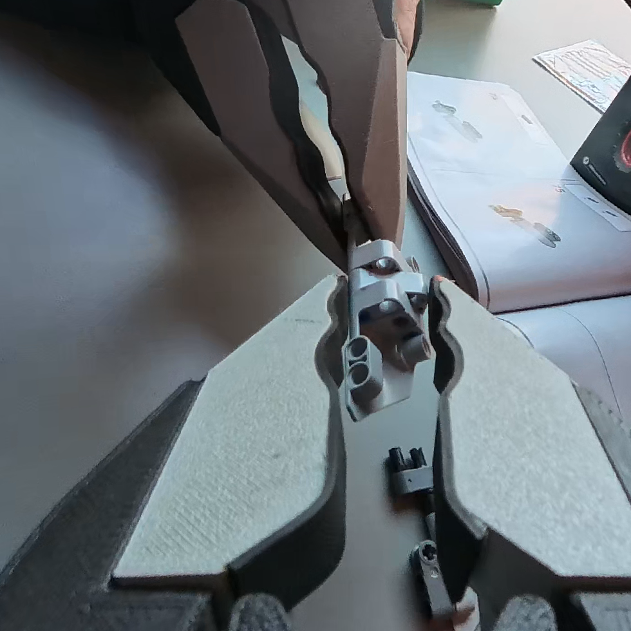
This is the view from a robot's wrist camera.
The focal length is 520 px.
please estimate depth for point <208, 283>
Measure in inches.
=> 8.7 in
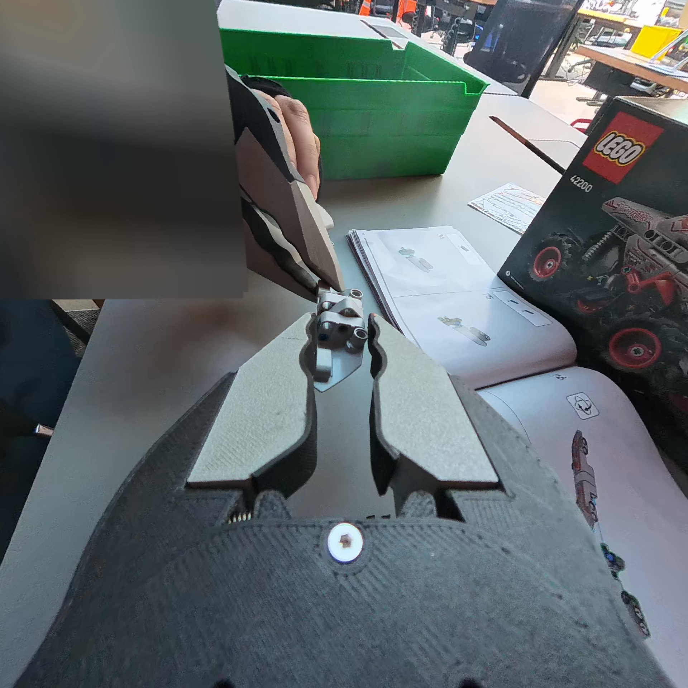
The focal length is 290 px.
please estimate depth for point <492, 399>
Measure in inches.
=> 7.4 in
